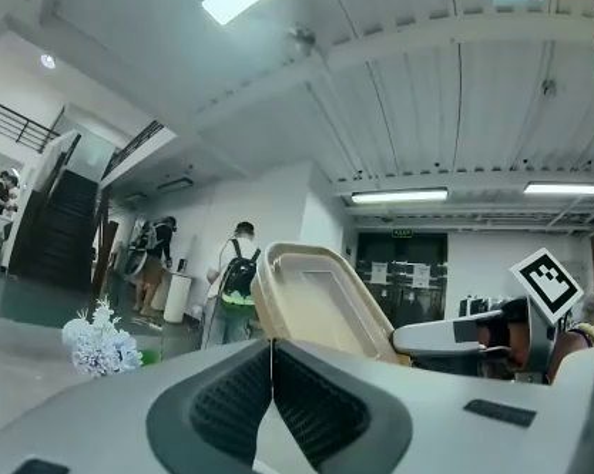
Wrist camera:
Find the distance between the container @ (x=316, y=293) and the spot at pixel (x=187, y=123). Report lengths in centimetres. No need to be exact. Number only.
276
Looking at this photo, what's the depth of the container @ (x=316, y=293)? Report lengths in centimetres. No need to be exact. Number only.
23
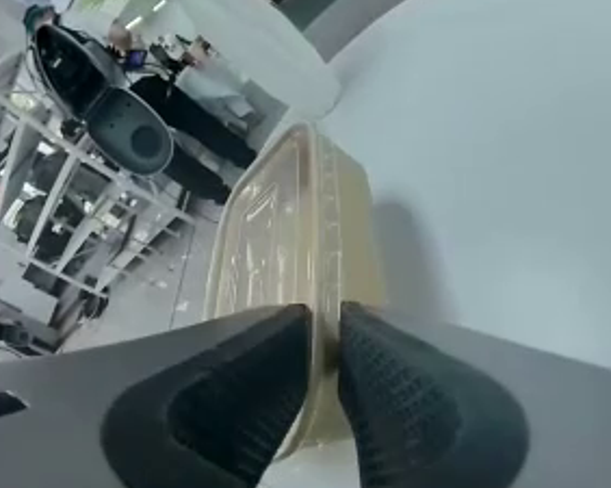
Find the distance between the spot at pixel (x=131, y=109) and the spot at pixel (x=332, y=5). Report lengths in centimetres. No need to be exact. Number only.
148
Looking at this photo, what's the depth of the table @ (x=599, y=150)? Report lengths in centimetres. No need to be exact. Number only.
13
